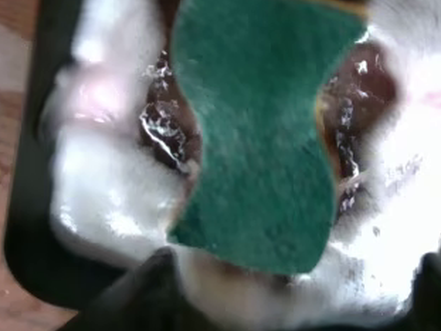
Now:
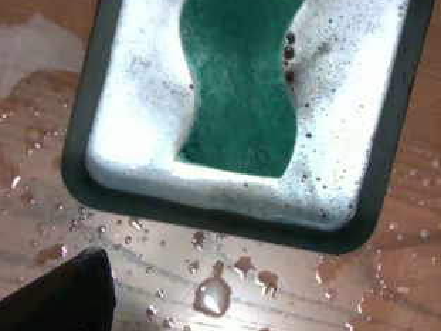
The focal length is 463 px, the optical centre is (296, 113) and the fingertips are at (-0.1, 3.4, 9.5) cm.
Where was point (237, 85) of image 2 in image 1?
[252, 154]
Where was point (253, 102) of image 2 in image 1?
[273, 178]
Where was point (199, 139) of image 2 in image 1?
[199, 215]
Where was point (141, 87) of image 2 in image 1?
[119, 130]
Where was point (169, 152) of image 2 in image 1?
[160, 219]
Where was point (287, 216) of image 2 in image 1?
[314, 313]
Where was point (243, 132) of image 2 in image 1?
[257, 220]
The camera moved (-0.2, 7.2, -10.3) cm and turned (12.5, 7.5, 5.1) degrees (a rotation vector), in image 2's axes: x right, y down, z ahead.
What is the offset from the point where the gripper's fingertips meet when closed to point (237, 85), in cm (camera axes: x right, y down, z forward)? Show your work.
Match in image 1: (252, 154)
Lens distortion: small
Without the rotation = (252, 154) rotated by (-12.5, -7.5, -5.1) degrees = (195, 269)
Disparity in y = 269 - 85 = 184 px
Pixels from centre = 269 - 113 = 156 px
Depth = (focal length × move down - pixels from centre × move ahead) / disparity = (463 × 7.2 - 156 × (-10.3)) / 184 = (3333.6 - (-1606.8)) / 184 = 4940.4 / 184 = 26.8 cm
Right of the camera = (x - centre x) × depth / focal length = (237 - 296) × 26.8 / 463 = -3.4 cm
Down from the camera = (y - centre y) × depth / focal length = (85 - 113) × 26.8 / 463 = -1.6 cm
From the fingertips = (right, down, depth) - fingertips = (-3.4, -1.6, 26.8) - (-0.1, 3.4, 9.5) = (-3.3, -5.0, 17.3) cm
Between the fingers? no
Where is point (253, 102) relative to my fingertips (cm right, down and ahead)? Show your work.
Match in image 1: (273, 178)
Lens distortion: small
Without the rotation = (273, 178) rotated by (-12.5, -7.5, -5.1) degrees = (219, 293)
Disparity in y = 293 - 102 = 191 px
Pixels from centre = 293 - 113 = 180 px
Depth = (focal length × move down - pixels from centre × move ahead) / disparity = (463 × 7.2 - 180 × (-10.3)) / 191 = (3333.6 - (-1854)) / 191 = 5187.6 / 191 = 27.2 cm
Right of the camera = (x - centre x) × depth / focal length = (253 - 296) × 27.2 / 463 = -2.5 cm
Down from the camera = (y - centre y) × depth / focal length = (102 - 113) × 27.2 / 463 = -0.6 cm
From the fingertips = (right, down, depth) - fingertips = (-2.5, -0.6, 27.2) - (-0.1, 3.4, 9.5) = (-2.4, -4.0, 17.7) cm
Between the fingers? no
